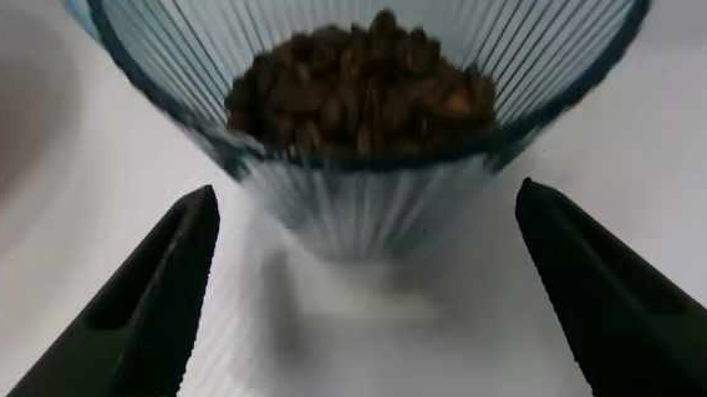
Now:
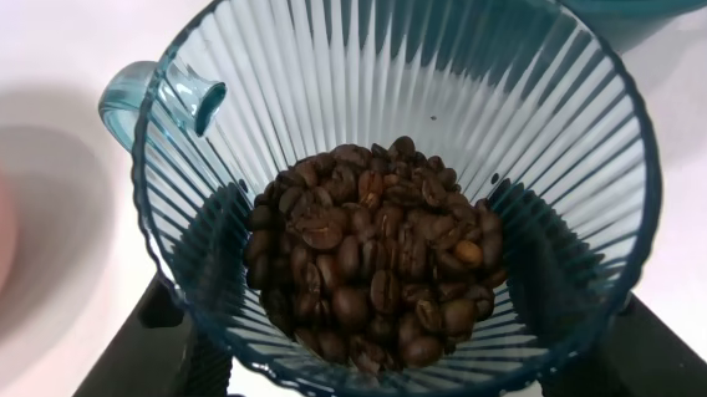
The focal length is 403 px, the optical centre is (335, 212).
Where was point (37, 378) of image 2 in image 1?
[4, 272]
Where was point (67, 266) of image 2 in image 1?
[28, 155]
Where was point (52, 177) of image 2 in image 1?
[3, 58]
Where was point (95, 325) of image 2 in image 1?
[64, 216]
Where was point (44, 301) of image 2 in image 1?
[4, 192]
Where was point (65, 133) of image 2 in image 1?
[13, 8]
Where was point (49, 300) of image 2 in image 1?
[10, 191]
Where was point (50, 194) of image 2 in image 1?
[2, 77]
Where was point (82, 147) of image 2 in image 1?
[36, 24]
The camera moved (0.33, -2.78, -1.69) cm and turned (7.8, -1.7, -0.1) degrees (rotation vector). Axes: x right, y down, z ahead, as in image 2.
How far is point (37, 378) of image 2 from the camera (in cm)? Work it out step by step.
Match in image 1: (4, 272)
Lens distortion: small
Corrected for the turn = (4, 272) rotated by (-7.8, 1.7, 0.1) degrees = (14, 327)
Disparity in y = 327 − 378 = -51 px
Pixels from centre = 327 − 212 = 115 px
Depth = (focal length × move down − pixels from centre × move ahead) / disparity = (403 × (-2.78) − 115 × (-1.69)) / (-51) = (-1120.34 − (-194.35)) / (-51) = -925.99 / (-51) = 18.2 cm
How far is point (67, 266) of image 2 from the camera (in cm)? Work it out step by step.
Match in image 1: (28, 155)
Lens distortion: small
Corrected for the turn = (28, 155) rotated by (-7.8, 1.7, 0.1) degrees = (49, 210)
Disparity in y = 210 − 266 = -56 px
Pixels from centre = 210 − 212 = -2 px
Depth = (focal length × move down − pixels from centre × move ahead) / disparity = (403 × (-2.78) − (-2) × (-1.69)) / (-56) = (-1120.34 − 3.38) / (-56) = -1123.72 / (-56) = 20.1 cm
